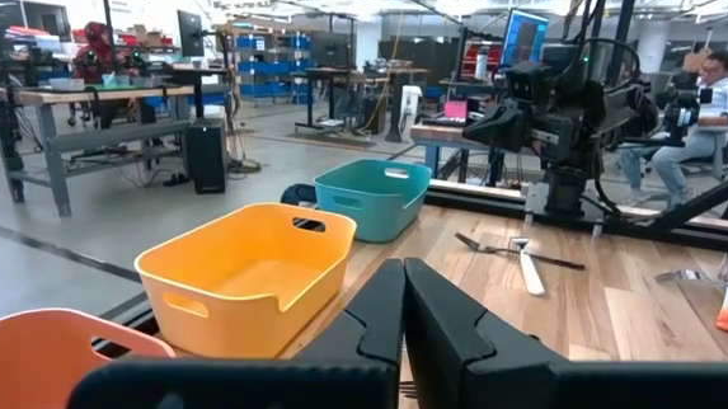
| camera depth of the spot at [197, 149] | 11.6 feet |
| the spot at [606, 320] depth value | 1.4 feet |
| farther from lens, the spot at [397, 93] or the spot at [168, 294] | the spot at [397, 93] |
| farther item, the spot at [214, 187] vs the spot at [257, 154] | the spot at [257, 154] |
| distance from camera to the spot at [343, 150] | 16.5 feet |
